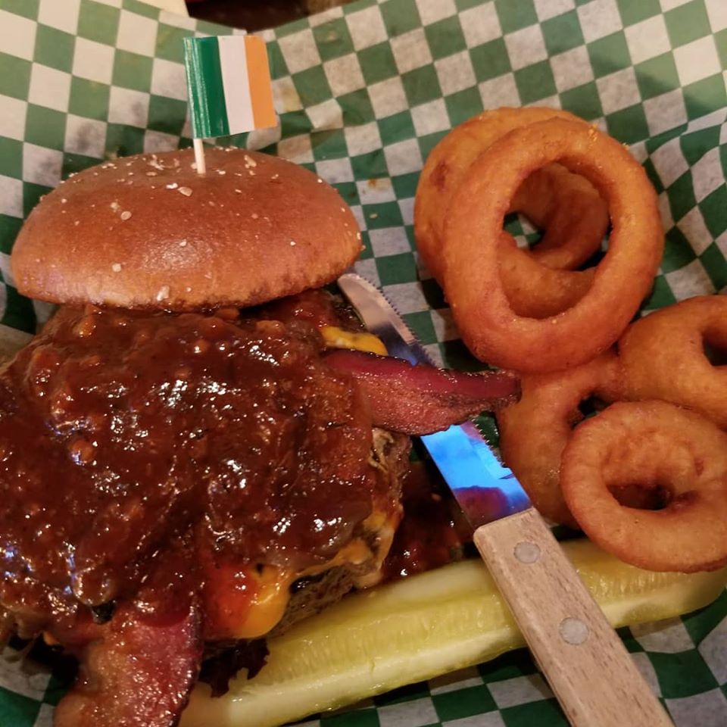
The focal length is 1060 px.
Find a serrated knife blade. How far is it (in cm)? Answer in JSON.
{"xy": [454, 441], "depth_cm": 35.6}
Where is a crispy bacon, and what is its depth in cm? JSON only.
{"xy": [422, 391], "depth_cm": 33.2}
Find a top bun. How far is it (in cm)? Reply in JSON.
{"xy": [184, 233], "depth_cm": 32.9}
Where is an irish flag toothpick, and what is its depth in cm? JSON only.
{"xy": [226, 87], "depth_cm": 34.2}
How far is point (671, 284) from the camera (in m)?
0.410
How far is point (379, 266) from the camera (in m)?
0.440
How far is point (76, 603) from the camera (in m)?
0.287
